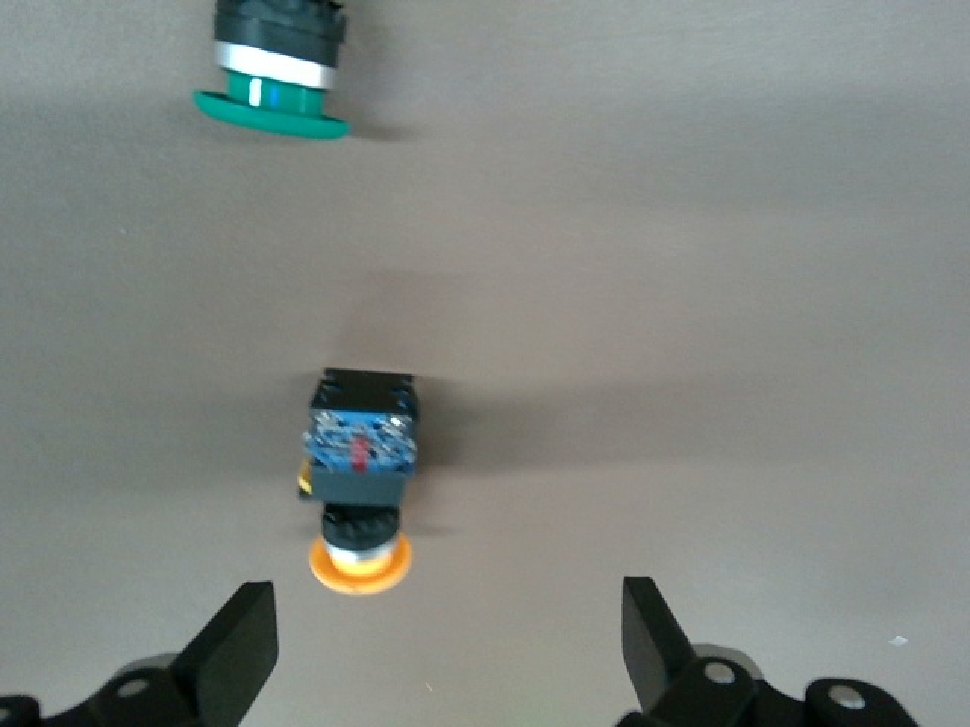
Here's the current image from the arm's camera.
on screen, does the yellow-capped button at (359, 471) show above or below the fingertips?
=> above
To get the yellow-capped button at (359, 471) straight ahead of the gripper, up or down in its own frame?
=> up
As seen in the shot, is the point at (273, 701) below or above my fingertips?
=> below
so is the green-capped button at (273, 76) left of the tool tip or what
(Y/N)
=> Y
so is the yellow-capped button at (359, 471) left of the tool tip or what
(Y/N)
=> Y
